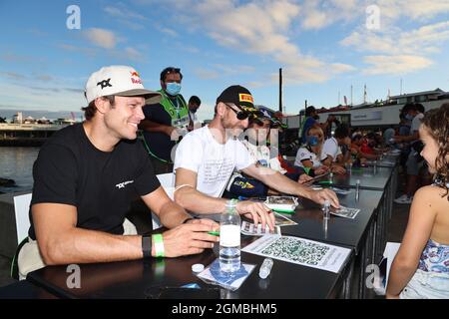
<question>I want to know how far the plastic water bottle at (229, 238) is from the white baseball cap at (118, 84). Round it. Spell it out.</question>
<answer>Sixty-nine centimetres</answer>
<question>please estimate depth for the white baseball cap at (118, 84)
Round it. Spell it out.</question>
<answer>One hundred thirty-five centimetres</answer>
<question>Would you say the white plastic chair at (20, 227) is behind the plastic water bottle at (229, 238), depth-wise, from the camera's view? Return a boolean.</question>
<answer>True</answer>
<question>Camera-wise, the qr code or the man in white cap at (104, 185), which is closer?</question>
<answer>The qr code</answer>
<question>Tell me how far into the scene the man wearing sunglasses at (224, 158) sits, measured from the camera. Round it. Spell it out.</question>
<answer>Two hundred centimetres</answer>
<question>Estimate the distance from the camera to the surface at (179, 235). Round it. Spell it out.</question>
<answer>One hundred thirteen centimetres</answer>
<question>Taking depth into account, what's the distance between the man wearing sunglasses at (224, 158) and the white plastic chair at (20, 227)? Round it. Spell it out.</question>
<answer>Ninety-nine centimetres</answer>
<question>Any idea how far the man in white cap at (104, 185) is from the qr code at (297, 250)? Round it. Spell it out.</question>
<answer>Seventy centimetres</answer>
